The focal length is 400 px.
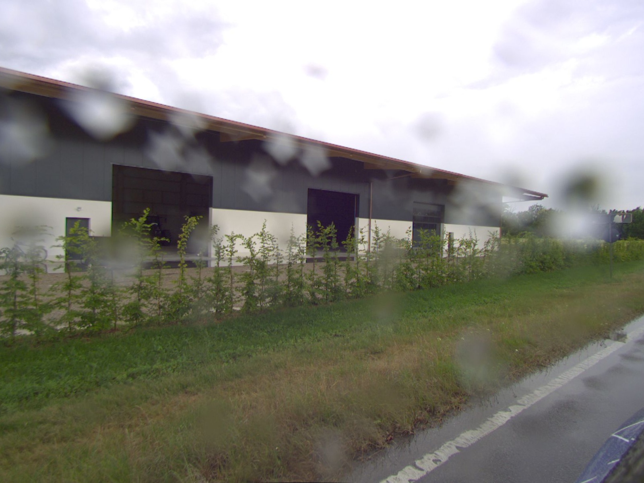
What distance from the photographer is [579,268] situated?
20.9 metres

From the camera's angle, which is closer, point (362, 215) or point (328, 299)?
point (328, 299)

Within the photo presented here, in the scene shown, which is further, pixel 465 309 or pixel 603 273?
pixel 603 273

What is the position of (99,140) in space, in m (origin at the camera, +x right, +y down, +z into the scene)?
(-11.73, -5.11, 20.45)

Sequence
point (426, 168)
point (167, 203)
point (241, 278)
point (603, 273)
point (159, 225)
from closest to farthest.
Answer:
1. point (241, 278)
2. point (603, 273)
3. point (426, 168)
4. point (159, 225)
5. point (167, 203)

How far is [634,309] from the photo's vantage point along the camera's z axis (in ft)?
27.6

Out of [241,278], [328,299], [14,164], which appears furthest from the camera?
[14,164]

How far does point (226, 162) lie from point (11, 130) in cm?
1131

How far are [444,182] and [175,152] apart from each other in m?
29.9

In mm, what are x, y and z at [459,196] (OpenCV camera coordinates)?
(15516, -4929, 45964)

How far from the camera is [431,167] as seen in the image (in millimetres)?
32761

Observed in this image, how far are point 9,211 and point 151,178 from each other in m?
26.5

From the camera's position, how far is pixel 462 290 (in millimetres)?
12410

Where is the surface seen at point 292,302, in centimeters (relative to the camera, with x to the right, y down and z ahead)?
(-66, 131, 890)

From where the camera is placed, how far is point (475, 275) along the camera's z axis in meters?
14.6

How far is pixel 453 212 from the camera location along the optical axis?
45154mm

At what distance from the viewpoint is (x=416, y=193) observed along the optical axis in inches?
1586

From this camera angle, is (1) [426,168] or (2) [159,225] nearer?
(1) [426,168]

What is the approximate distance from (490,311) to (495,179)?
34713mm

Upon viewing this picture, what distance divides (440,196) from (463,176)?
6739 millimetres

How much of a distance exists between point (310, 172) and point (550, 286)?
761 inches

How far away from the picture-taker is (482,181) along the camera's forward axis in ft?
137

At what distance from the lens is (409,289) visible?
1169 centimetres
